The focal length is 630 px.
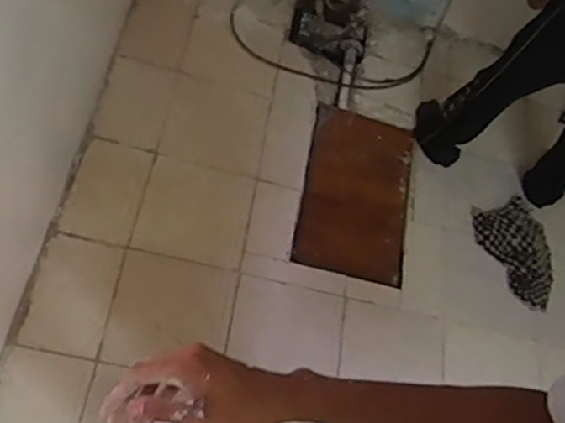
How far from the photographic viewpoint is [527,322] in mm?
1867

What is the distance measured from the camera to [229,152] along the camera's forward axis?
1845 mm

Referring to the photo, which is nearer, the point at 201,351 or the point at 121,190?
the point at 201,351

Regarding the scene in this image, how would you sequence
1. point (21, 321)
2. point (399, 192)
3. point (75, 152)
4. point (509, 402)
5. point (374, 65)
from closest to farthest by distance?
point (509, 402) → point (21, 321) → point (75, 152) → point (399, 192) → point (374, 65)

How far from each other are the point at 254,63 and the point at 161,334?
940 mm

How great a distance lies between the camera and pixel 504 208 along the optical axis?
2024mm

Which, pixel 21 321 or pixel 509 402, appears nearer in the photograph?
pixel 509 402

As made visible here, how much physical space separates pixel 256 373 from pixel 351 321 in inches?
47.35

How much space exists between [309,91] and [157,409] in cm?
164.2

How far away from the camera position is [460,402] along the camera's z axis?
0.534m

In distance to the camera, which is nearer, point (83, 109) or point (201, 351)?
point (201, 351)

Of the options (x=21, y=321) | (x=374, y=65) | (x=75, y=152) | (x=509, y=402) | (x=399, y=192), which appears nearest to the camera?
(x=509, y=402)

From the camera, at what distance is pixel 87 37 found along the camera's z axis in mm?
1788

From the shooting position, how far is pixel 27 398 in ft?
4.808

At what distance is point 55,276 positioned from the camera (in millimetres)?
1550

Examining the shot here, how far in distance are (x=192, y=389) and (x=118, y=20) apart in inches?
64.84

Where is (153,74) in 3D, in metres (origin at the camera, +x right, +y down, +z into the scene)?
(-0.398, -0.424, 1.959)

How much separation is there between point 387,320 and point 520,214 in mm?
627

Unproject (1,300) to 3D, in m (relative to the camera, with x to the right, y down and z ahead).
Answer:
(-0.642, 0.205, 1.455)

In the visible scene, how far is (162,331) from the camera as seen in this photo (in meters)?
1.590

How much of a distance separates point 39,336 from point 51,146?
1.590 feet

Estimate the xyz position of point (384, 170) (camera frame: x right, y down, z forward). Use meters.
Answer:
(0.325, -0.130, 2.009)

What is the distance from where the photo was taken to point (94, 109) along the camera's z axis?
5.910 feet
